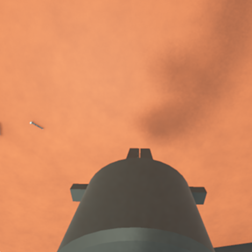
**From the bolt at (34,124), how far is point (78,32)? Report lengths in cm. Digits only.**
17.9

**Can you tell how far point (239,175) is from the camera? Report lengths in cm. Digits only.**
28.9

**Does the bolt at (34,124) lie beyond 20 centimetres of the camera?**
Yes

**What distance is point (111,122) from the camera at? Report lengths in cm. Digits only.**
26.5

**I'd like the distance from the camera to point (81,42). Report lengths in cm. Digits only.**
22.0

